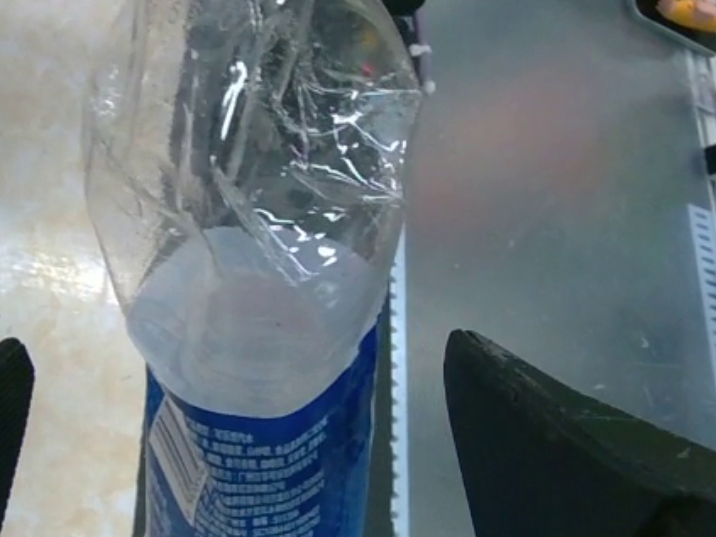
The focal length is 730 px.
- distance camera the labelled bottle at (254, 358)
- 0.107 m
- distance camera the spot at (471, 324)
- 0.513 m
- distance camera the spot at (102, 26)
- 0.398 m
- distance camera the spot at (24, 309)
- 0.331 m
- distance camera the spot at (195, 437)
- 0.112 m
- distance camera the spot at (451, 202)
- 0.534 m
